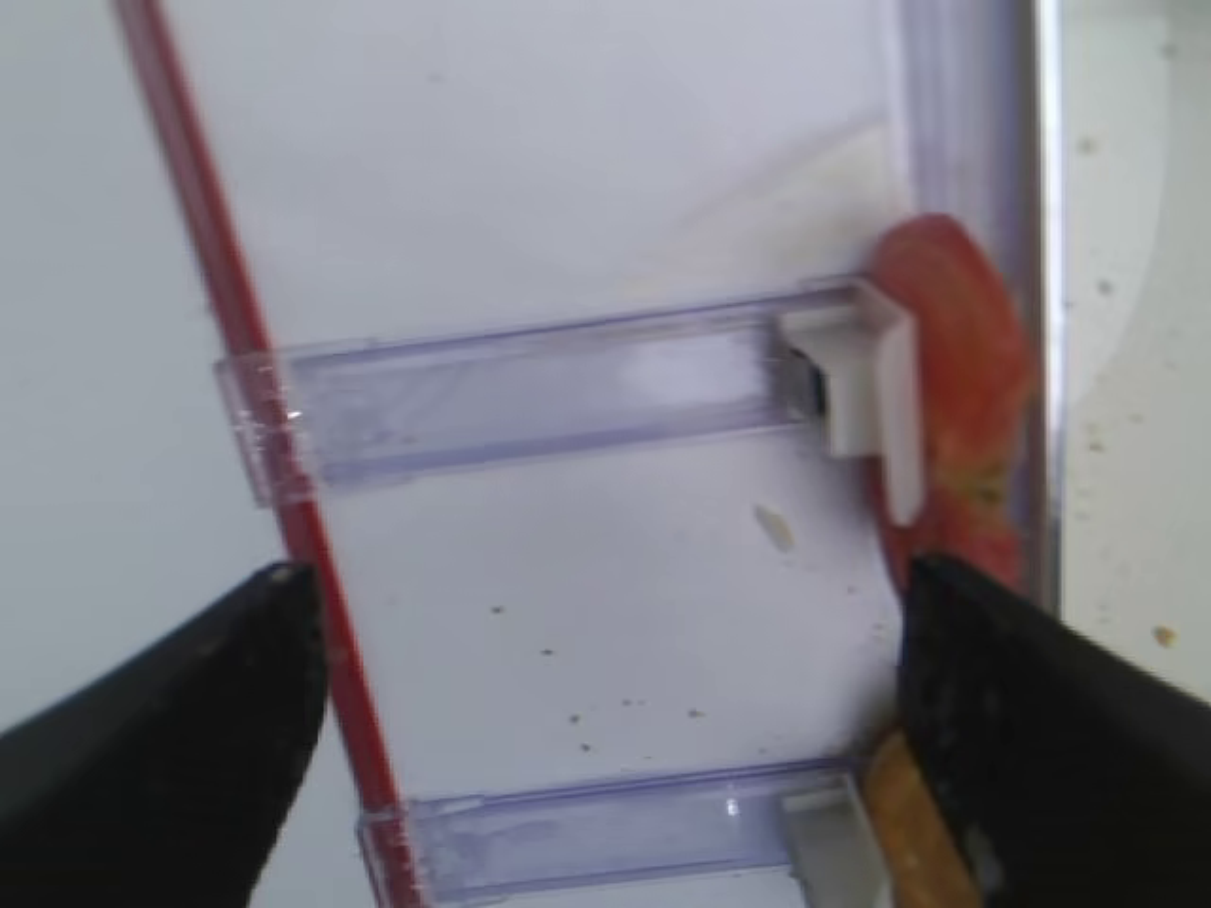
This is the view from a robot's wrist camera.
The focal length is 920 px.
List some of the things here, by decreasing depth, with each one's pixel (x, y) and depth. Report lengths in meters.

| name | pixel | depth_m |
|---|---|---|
| clear plastic strip | [498, 846] | 0.280 |
| white plastic clip | [837, 859] | 0.242 |
| clear plastic strip | [303, 420] | 0.233 |
| red strip | [161, 78] | 0.205 |
| white plastic clip | [854, 362] | 0.185 |
| red fruit | [977, 360] | 0.171 |

